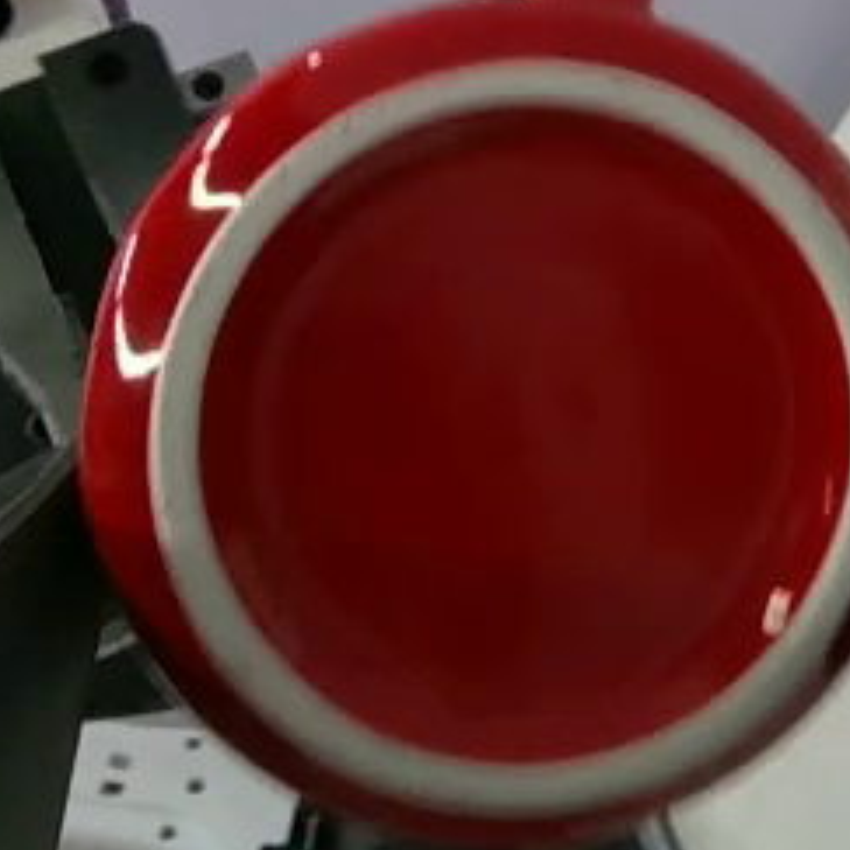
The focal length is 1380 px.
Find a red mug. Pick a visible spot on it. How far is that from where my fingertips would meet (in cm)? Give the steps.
Where the fingertips would meet: pixel (501, 450), depth ≈ 14.9 cm
Red mug: pixel (505, 404), depth ≈ 12.7 cm
Forward = object depth − fingertip depth = 12.7 − 14.9 = -2.2 cm
Right of the fingertips ≈ 0.1 cm
Down from the fingertips ≈ -0.7 cm
Total distance = √(forward² + right² + down²) = √((-2.2)² + 0.1² + (-0.7)²) = 2.3 cm
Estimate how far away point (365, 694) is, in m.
0.12
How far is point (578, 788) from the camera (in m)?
0.12
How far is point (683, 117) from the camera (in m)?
0.12
